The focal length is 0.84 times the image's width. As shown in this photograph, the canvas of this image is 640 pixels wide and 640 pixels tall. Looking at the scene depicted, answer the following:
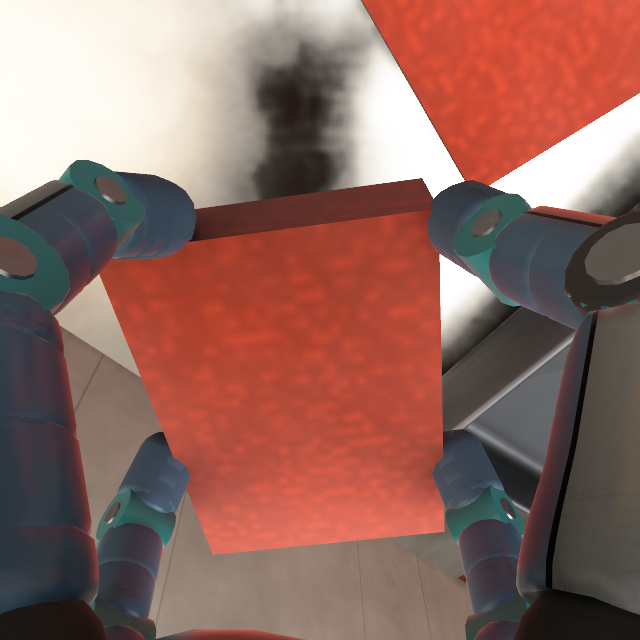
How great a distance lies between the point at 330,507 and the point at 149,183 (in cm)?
10.0

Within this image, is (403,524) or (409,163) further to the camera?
(409,163)

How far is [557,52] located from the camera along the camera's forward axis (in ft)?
0.523

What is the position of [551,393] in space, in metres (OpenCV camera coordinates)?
(0.108, 0.034, 0.254)

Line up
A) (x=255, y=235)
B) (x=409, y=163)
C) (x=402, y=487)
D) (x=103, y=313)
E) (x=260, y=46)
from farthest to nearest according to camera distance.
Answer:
(x=103, y=313) > (x=409, y=163) > (x=260, y=46) > (x=402, y=487) > (x=255, y=235)

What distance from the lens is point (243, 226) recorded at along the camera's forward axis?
0.110m

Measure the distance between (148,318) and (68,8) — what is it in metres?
0.115

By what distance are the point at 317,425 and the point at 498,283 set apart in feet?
0.217

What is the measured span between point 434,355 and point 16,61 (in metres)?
0.162

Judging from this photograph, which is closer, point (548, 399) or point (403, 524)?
point (403, 524)

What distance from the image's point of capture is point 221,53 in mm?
174

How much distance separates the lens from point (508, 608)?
110mm

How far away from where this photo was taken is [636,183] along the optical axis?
202 millimetres

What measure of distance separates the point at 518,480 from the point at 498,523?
0.155 meters

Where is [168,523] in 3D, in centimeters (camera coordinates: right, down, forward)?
(-3.7, 5.0, 13.3)

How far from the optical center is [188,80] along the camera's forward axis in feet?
0.587

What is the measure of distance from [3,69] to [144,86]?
0.045 m

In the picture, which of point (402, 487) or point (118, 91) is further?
point (118, 91)

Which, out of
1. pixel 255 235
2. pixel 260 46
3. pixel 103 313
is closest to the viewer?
pixel 255 235

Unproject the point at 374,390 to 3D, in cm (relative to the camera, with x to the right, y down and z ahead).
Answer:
(1.3, 1.7, 12.9)

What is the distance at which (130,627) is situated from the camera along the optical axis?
10.6 centimetres

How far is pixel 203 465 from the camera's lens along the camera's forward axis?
0.464 ft

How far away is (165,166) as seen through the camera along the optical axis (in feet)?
0.640
